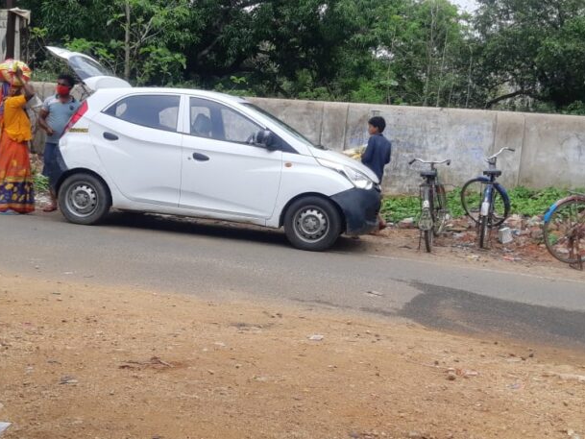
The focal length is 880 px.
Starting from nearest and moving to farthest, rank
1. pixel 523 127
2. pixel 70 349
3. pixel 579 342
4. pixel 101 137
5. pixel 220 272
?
pixel 70 349, pixel 579 342, pixel 220 272, pixel 101 137, pixel 523 127

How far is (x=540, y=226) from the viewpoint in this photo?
12.6 meters

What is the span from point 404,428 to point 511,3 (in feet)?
49.3

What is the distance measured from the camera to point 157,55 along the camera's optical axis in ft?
56.8

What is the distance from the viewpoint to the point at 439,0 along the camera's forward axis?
18775 millimetres

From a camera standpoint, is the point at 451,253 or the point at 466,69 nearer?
the point at 451,253

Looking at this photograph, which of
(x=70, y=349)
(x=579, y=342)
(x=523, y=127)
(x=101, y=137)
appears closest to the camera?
(x=70, y=349)

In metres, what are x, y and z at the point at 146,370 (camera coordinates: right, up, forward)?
(-0.80, -0.82, 4.76)

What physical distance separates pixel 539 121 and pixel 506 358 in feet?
28.8

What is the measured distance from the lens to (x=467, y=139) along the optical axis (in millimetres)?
14236

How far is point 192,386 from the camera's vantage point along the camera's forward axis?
452cm

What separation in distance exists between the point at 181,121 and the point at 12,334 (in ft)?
18.5

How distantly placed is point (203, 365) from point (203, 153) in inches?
228

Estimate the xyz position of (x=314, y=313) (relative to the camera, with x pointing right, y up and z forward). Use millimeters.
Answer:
(178, -761, 7095)

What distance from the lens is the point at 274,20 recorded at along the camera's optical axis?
18.9 meters

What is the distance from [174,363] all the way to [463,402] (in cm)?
160

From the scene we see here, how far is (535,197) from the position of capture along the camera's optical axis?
13843mm

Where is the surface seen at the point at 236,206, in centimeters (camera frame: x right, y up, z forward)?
(-67, 16, 1050)

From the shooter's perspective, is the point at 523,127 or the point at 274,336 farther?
the point at 523,127

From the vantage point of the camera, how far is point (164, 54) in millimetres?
17185

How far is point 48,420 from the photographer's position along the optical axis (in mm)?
3940

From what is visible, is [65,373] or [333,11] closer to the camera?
[65,373]

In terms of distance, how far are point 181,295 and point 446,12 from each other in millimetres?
12893
